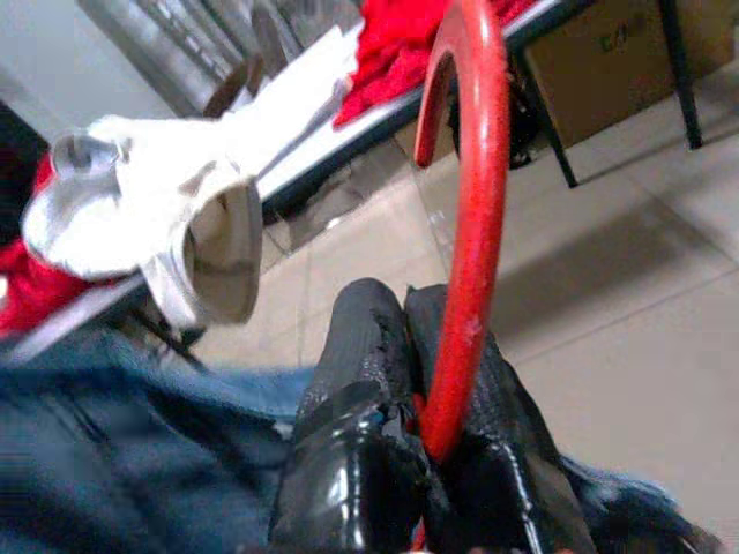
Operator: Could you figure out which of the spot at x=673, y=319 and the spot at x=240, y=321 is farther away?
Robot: the spot at x=673, y=319
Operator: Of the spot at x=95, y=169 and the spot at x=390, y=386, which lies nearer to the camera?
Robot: the spot at x=390, y=386
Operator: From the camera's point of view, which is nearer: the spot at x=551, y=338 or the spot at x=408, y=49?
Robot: the spot at x=408, y=49
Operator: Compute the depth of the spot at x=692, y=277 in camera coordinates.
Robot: 90.8 centimeters
